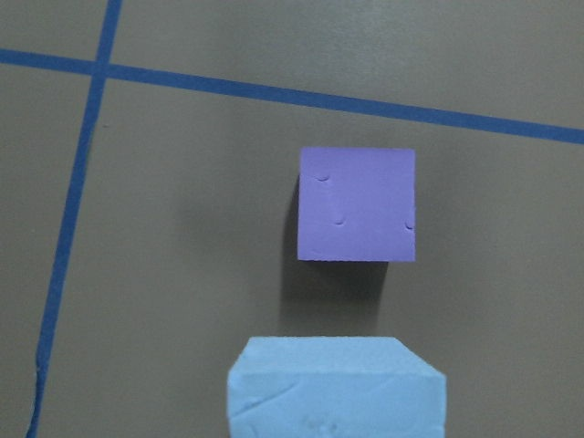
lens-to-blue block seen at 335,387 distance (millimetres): 114
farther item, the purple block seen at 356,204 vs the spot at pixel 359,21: spot at pixel 359,21
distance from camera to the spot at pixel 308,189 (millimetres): 207
